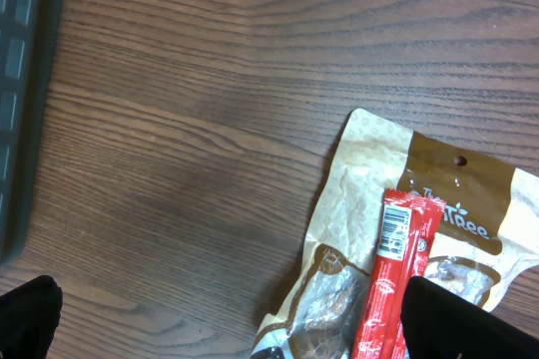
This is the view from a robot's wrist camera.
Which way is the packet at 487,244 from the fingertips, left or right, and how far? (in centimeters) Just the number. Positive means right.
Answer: 16.7
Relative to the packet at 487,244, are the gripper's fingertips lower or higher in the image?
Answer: lower
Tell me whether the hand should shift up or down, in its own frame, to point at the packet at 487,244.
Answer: down
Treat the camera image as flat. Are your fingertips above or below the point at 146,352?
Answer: above
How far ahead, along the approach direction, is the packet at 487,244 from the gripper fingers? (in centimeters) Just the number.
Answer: 9.5
